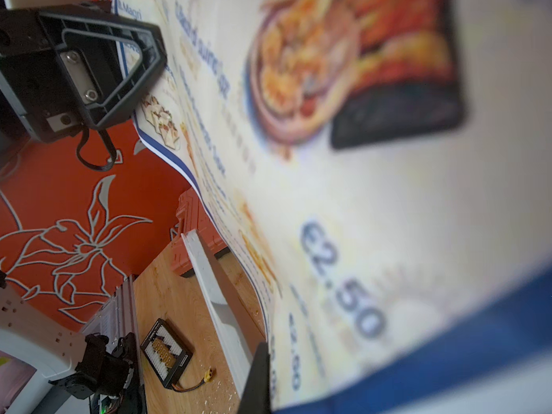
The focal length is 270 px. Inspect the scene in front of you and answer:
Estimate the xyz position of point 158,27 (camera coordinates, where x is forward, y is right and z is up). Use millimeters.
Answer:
(141, -64, 91)

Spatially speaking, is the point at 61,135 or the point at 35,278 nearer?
the point at 61,135

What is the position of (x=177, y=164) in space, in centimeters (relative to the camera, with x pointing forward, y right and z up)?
(17.5, -6.6, 2.7)

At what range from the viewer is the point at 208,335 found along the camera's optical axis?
0.536 metres

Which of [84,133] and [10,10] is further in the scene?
[84,133]

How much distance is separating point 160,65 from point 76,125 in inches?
3.30

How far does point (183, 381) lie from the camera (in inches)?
20.02

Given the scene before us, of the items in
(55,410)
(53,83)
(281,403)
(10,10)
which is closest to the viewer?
(281,403)

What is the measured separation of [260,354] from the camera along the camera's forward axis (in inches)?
3.19

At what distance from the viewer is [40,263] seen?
27.60 inches

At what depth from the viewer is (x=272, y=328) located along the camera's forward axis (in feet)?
0.271

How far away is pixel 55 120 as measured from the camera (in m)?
0.173

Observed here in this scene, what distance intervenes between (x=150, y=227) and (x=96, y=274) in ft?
0.647

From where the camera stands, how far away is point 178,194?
2.712 feet

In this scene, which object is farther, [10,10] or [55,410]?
[55,410]

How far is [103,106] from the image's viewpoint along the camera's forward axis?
0.170m

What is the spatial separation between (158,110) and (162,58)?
0.032 m

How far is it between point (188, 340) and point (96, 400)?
25.9 centimetres

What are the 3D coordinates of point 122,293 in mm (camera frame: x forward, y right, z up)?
(808, -472, -244)

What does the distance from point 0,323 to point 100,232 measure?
39.9 cm

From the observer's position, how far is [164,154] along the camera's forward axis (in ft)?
0.598

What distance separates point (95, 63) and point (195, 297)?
0.538 meters

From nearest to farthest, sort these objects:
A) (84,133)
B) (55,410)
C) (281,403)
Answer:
(281,403) < (84,133) < (55,410)
